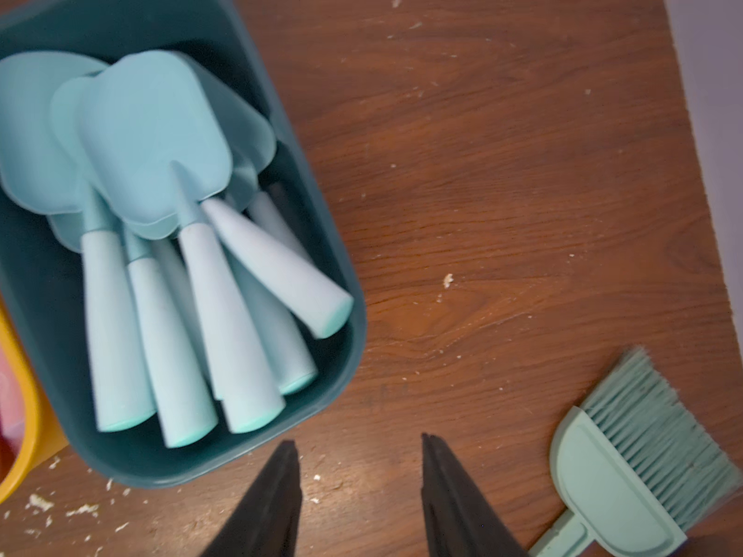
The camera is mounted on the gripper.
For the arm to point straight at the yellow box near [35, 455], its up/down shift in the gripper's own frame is 0.066 m down.
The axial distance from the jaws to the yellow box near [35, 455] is 0.046 m.
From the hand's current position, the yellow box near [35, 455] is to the left.
